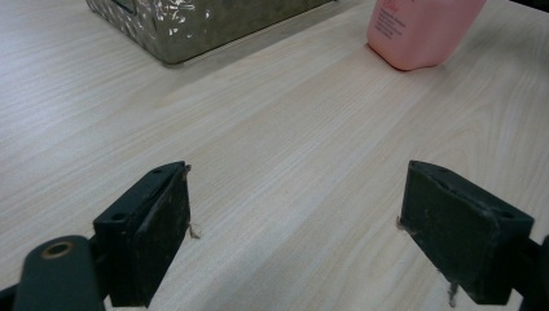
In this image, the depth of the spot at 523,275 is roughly 61 mm.
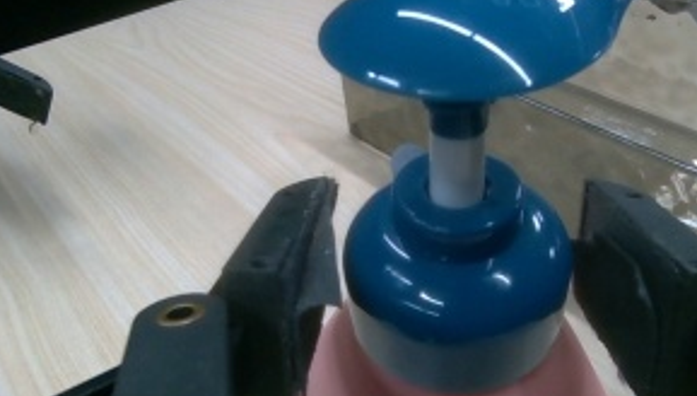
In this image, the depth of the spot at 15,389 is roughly 228 mm.
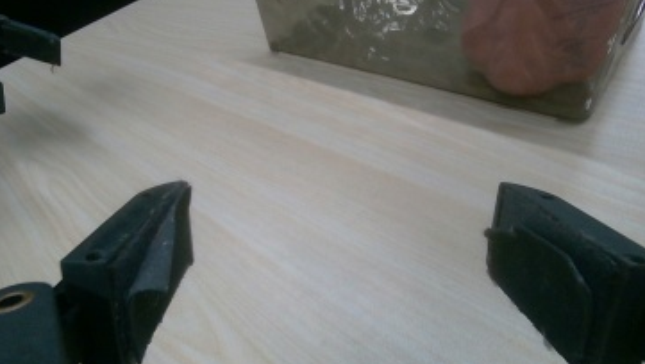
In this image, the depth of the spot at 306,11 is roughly 293 mm.
